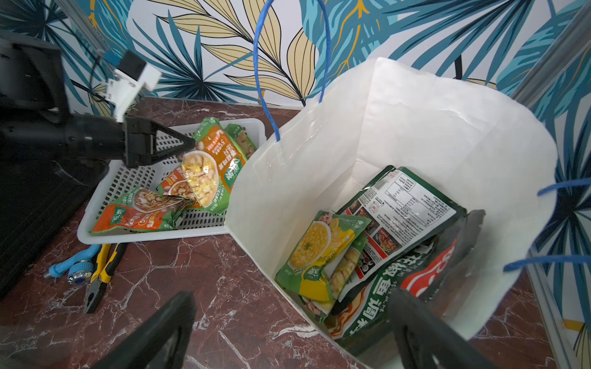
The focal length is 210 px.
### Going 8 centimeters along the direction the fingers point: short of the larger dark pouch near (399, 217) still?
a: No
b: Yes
b

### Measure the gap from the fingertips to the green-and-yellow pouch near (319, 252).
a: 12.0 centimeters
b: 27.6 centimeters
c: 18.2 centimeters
b

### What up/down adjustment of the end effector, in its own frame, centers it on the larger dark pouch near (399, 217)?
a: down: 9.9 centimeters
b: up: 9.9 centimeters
a

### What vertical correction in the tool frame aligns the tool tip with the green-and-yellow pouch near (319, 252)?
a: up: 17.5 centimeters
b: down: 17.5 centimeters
b

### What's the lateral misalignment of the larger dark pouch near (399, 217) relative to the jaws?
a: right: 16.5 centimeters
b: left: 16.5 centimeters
a

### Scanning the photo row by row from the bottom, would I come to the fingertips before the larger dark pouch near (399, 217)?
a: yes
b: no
a

